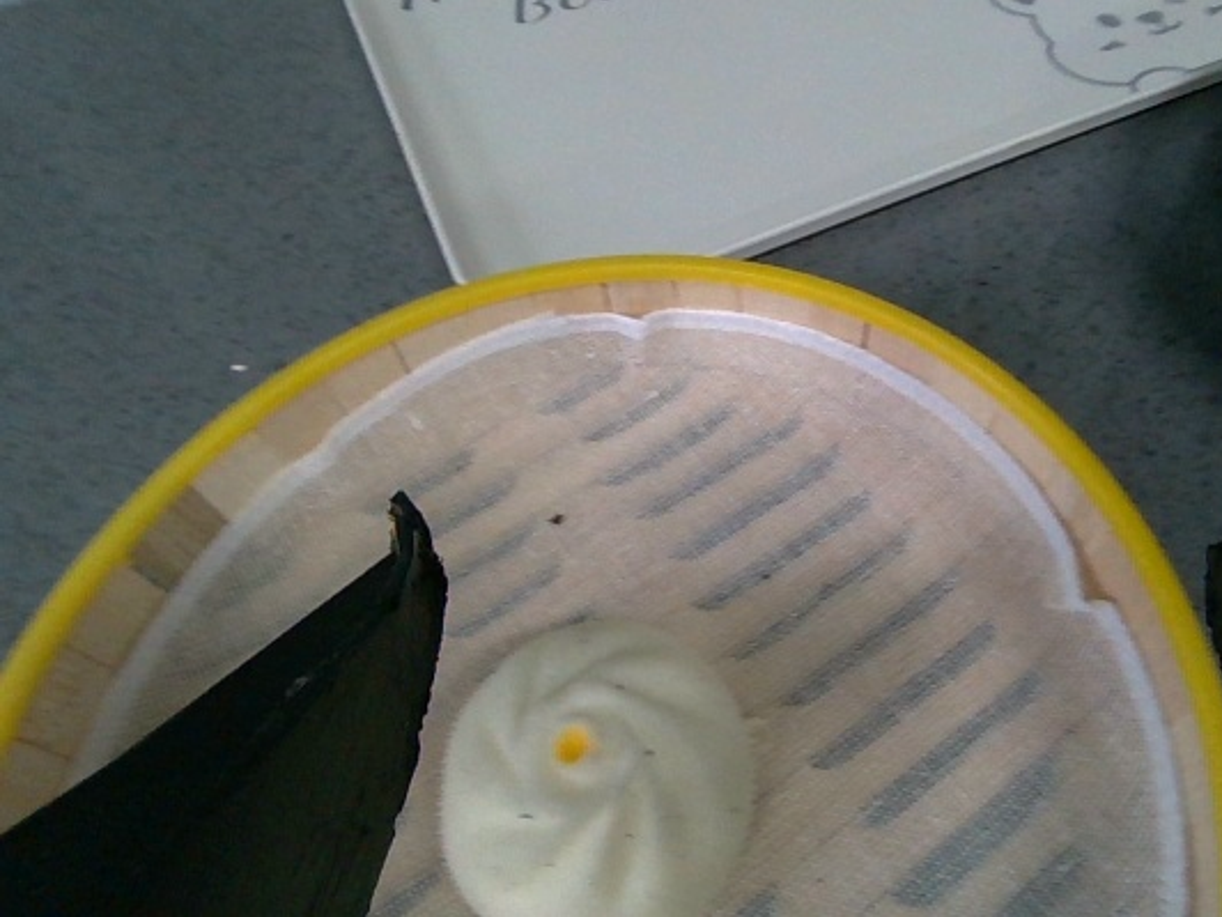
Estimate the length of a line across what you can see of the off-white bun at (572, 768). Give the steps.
Actual span ≈ 5.5 cm
Opposite edges: (446, 768), (752, 768)
Span in pixels = 752 - 446 = 306 px
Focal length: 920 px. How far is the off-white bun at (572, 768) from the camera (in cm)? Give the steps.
Depth = focal length · actual span / span in pixels = 920 · 5.5 / 306 = 16.5 cm
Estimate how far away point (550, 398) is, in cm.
23.7
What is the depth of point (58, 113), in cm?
39.7
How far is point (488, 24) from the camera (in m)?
0.410
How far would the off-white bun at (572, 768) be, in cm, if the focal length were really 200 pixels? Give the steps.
Depth = focal length · actual span / span in pixels = 200 · 5.5 / 306 = 3.6 cm
